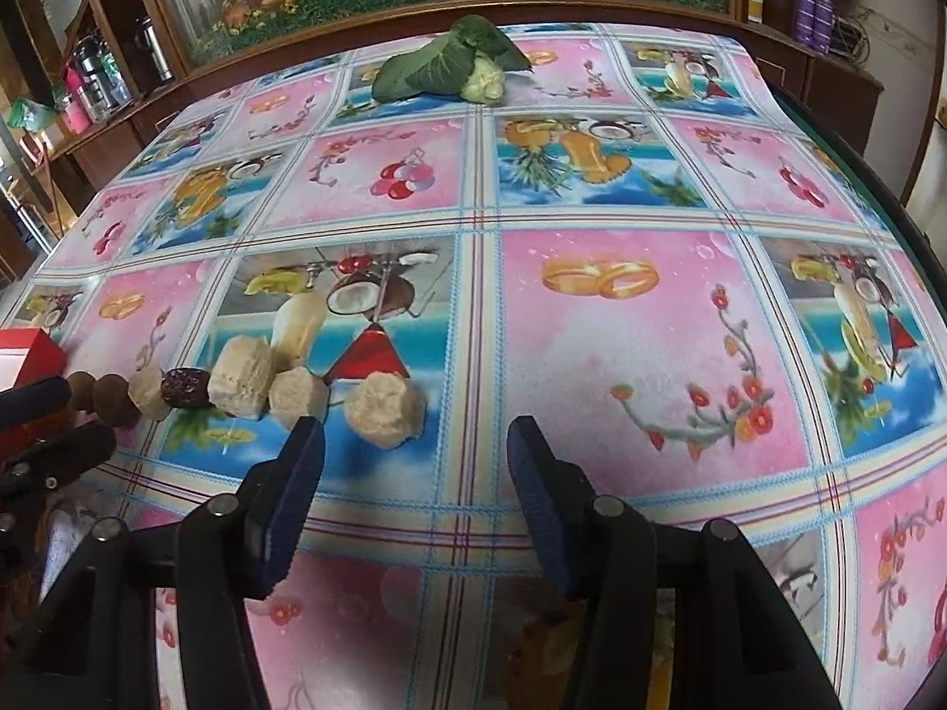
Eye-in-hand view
1. Report the depth value at the large beige cylindrical chunk at (383,408).
A: 13 cm
B: 23 cm
A
2. would the large beige cylindrical chunk at (383,408) be more than 1 cm across
A: Yes
B: No
A
